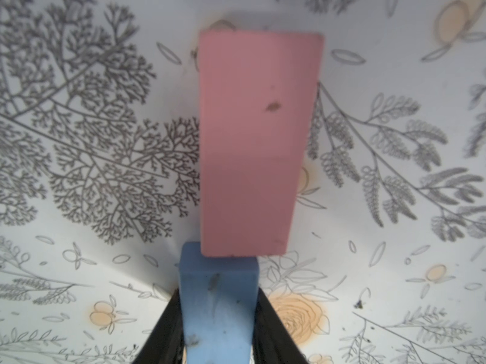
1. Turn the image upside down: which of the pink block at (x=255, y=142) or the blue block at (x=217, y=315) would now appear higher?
the blue block
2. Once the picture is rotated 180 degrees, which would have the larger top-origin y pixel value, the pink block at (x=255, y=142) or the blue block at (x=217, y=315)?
the pink block
